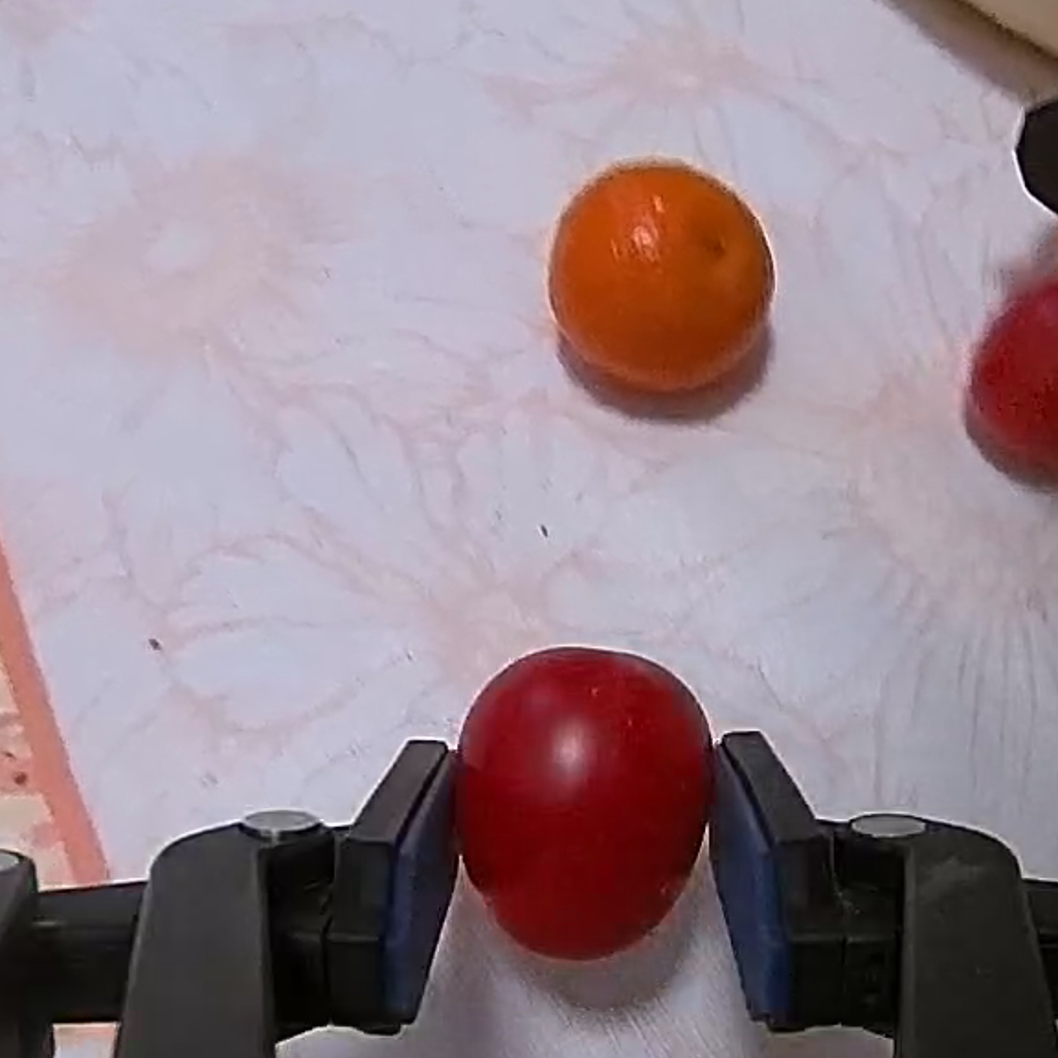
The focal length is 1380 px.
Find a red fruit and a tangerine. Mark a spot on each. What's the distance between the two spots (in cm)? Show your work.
Red fruit: at (588, 759), depth ≈ 13.8 cm
Tangerine: at (660, 254), depth ≈ 21.1 cm
Offset across the image ≈ 6.4 cm
Depth offset = 21.1 − 13.8 = 7.3 cm
Distance = √(offset across the image² + depth offset²) = √(6.4² + 7.3²) = 9.7 cm
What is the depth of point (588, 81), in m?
0.27
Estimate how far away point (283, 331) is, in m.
0.24
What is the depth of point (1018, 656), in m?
0.21
